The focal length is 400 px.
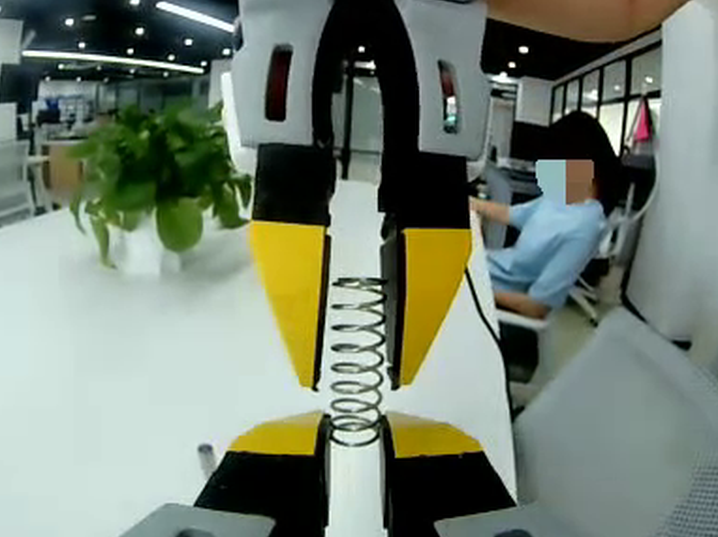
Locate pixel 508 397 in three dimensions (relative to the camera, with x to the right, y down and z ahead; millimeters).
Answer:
(176, 153, 429)

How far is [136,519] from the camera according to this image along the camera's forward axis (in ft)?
0.721

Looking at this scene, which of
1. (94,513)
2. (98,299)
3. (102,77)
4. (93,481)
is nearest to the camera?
(94,513)

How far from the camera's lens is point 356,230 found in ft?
3.326

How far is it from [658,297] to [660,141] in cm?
114.4

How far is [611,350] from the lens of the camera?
11.64 inches

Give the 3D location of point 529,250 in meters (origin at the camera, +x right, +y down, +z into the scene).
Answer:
(0.481, -0.046, 1.053)

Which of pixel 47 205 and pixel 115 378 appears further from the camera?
pixel 47 205

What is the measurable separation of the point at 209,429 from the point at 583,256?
37.39 inches

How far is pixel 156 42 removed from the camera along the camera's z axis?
482.9cm

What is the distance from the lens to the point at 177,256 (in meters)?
0.640

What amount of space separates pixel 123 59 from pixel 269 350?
6.463 m

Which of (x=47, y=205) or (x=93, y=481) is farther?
(x=47, y=205)

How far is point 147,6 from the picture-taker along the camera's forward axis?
3914 mm

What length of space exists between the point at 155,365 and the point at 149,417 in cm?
9.1

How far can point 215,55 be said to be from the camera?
16.803 feet

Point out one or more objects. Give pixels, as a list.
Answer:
- spring [358, 338]

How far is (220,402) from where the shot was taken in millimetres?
370
